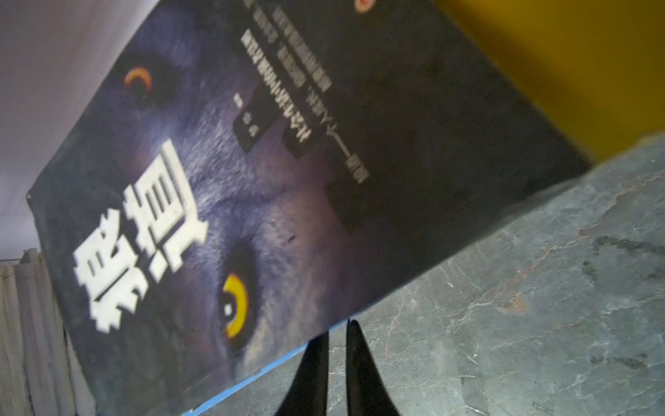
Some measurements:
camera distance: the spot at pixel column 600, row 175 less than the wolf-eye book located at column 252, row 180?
no
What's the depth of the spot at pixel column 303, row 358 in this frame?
0.076 m
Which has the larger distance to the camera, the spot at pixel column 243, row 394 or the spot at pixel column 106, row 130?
the spot at pixel column 243, row 394
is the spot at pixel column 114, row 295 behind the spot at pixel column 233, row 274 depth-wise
yes
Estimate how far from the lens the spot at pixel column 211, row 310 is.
0.095 m
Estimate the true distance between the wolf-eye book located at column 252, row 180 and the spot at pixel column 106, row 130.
0.099 m
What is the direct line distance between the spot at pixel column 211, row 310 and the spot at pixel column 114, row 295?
0.069 m
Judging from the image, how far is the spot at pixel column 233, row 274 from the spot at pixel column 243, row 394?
0.348 m
